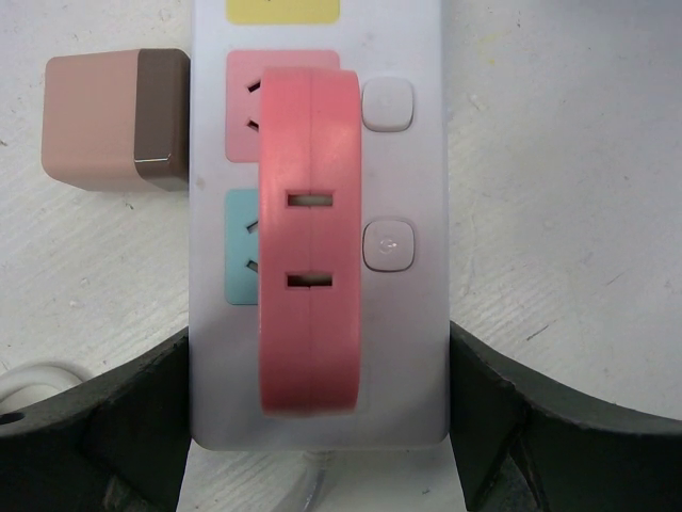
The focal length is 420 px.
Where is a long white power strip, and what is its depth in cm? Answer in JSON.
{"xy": [382, 40], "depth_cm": 11.3}
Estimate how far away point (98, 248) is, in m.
0.143
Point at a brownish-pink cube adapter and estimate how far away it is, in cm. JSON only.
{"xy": [117, 107], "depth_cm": 11.9}
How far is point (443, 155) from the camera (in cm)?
11.4
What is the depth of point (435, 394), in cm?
11.3
